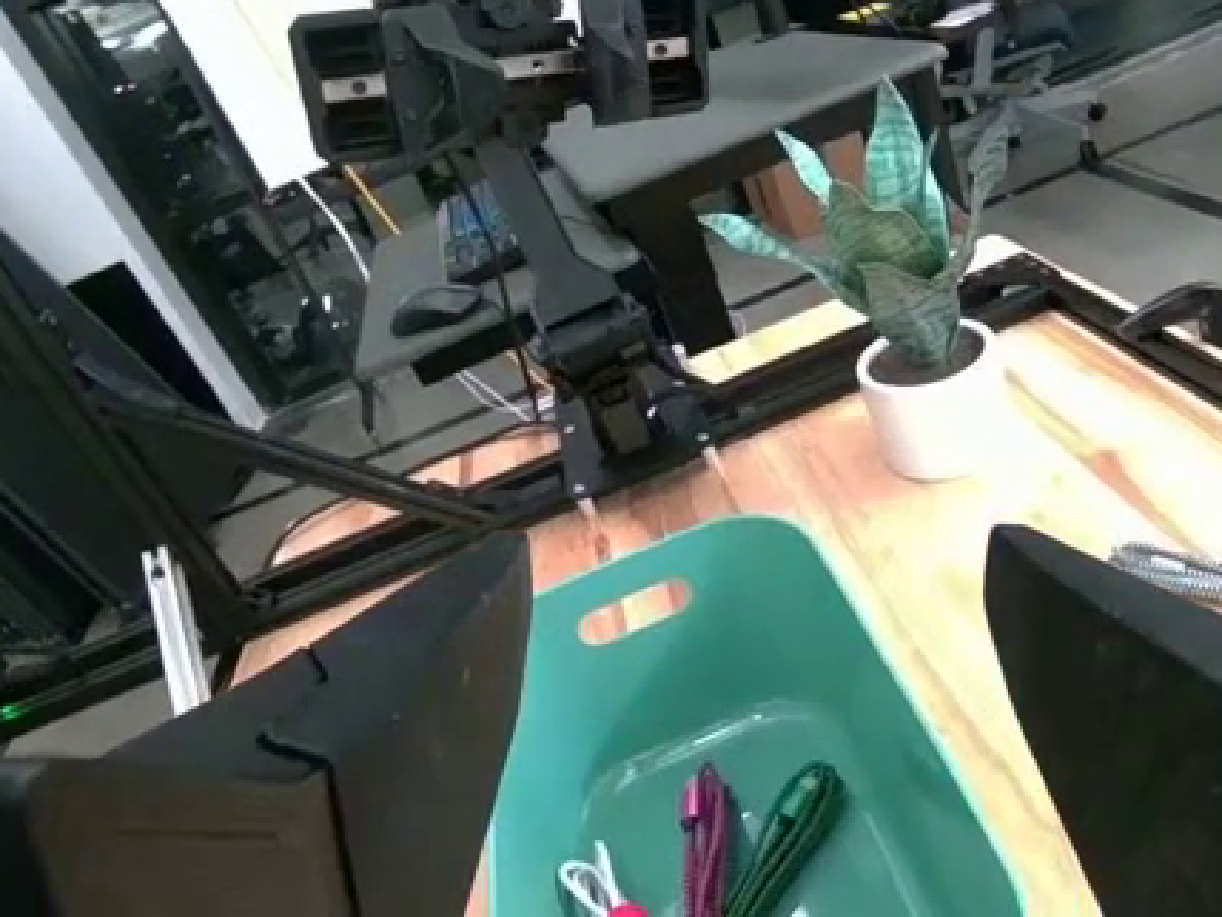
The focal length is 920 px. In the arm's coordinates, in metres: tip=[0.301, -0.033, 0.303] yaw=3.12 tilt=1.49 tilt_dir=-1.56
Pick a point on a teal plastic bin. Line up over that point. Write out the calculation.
Teal plastic bin: pixel (750, 687)
Spot straight below the gripper: below the picture
Offset right in the picture: about -0.069 m
Offset up in the picture: about 0.291 m
Picture right, in the arm's axes = (cos(yaw), sin(yaw)) = (cos(3.12), sin(3.12)) = (-1.000, 0.022)
Picture up, in the arm's axes = (-sin(yaw), cos(yaw)) = (-0.022, -1.000)
Move = offset right * picture right + offset up * picture up = -0.069 * (-1.000, 0.022) + 0.291 * (-0.022, -1.000) = (0.063, -0.293) m
New position = tip + move = (0.301, -0.033) + (0.063, -0.293) = (0.364, -0.326) m
Length of the move = sqrt(0.063^2 + (-0.293)^2) = 0.300 m
Lined up before the move (within 0.02 m)? 0.300 >= 0.02, so no
